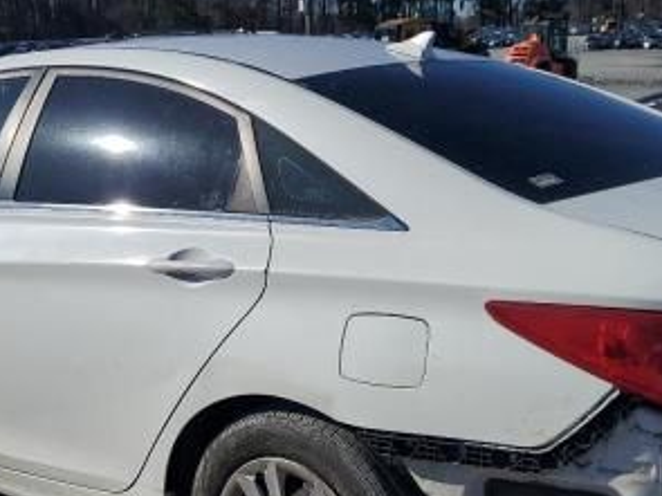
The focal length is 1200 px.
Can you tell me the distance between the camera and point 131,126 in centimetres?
347

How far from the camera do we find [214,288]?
3.04 m

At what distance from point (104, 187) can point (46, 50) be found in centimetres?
79

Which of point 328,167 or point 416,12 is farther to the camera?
point 416,12

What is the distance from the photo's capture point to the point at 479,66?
3975 millimetres

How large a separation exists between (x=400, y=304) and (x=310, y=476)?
495 mm

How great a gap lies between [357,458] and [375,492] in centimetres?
9

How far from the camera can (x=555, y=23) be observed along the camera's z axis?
123 ft

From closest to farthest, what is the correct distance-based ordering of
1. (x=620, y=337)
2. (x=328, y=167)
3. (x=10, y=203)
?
(x=620, y=337) < (x=328, y=167) < (x=10, y=203)

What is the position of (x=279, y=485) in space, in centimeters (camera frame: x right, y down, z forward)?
(-13, 59, 295)

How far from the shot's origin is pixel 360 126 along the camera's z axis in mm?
3082

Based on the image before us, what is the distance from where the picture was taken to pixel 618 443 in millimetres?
2509

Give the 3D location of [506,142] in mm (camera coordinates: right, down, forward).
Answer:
(459, -274, 3196)

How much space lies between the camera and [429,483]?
8.89ft

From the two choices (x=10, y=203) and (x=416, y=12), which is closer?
(x=10, y=203)

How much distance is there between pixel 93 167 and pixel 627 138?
1566mm

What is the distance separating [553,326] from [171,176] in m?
1.23

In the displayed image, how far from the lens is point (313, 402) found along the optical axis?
2.82 meters

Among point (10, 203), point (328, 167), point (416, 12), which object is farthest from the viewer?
point (416, 12)

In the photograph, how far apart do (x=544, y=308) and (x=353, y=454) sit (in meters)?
0.57

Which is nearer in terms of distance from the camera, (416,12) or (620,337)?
(620,337)

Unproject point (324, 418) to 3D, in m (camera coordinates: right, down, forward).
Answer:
(-0.02, 0.41, 2.85)

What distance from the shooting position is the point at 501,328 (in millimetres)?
2616
